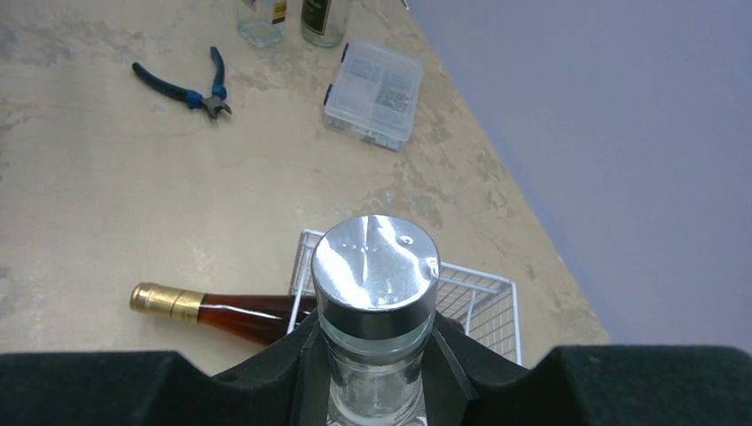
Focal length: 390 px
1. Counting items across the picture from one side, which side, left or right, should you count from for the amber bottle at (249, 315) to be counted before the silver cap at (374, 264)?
left
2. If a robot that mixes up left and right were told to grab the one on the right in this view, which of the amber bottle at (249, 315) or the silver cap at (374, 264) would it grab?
the amber bottle
